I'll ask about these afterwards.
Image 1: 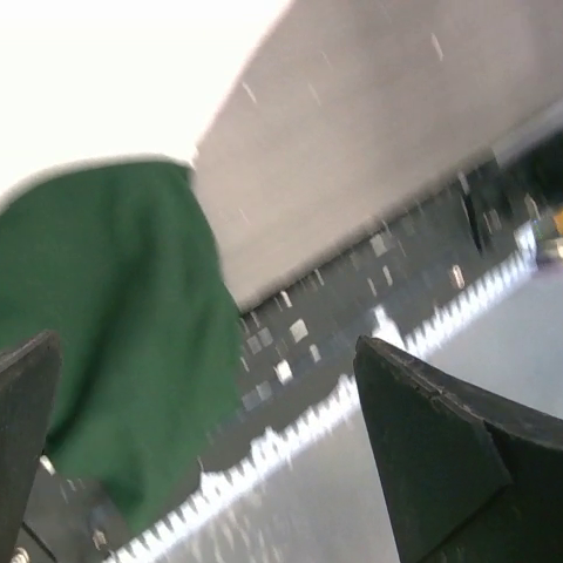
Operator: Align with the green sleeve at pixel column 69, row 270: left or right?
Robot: left
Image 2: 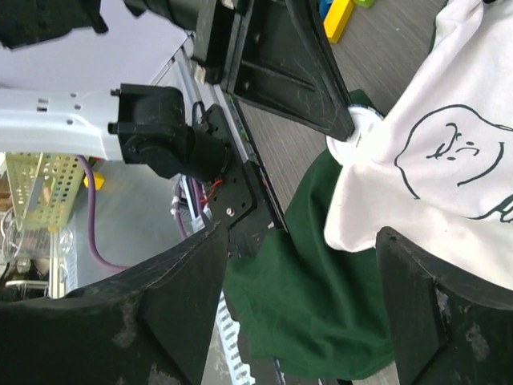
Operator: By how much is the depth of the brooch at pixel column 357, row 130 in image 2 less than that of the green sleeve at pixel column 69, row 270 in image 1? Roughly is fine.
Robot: 7 centimeters
